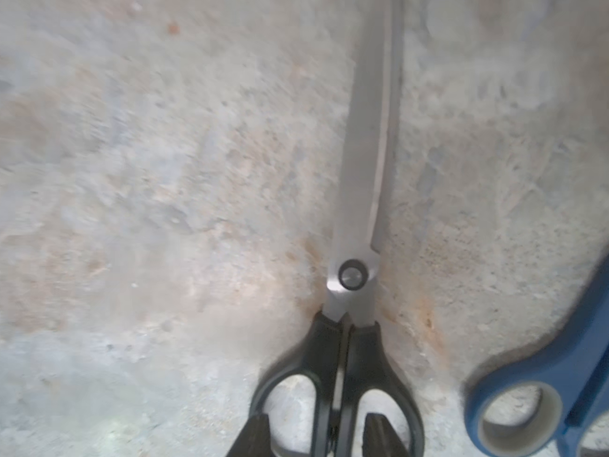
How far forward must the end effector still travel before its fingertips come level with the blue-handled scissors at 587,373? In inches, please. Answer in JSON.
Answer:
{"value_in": 0.6}
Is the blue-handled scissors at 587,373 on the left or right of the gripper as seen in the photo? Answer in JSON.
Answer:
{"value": "right"}
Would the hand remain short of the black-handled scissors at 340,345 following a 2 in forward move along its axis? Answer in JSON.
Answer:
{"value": false}
